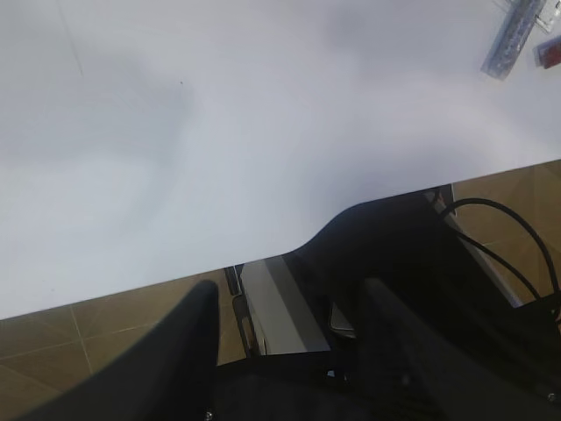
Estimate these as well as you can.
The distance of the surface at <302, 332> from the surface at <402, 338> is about 62 cm.
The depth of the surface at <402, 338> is 9 cm.
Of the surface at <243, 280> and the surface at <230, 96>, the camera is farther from the surface at <243, 280>.
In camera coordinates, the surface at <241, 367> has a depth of 32 cm.
